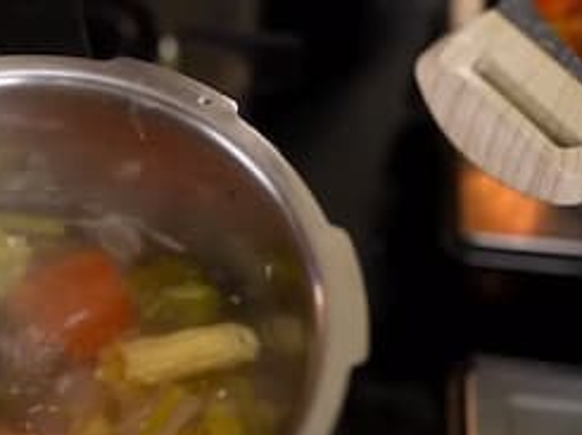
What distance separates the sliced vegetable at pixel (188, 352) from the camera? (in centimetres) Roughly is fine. approx. 73 cm
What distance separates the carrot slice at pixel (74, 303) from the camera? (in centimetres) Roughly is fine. approx. 75 cm
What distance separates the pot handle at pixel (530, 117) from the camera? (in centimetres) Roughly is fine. approx. 72 cm
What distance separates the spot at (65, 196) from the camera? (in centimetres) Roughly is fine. approx. 78 cm
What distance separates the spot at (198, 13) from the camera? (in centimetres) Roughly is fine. approx. 88 cm
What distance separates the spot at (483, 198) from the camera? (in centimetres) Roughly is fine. approx. 84 cm
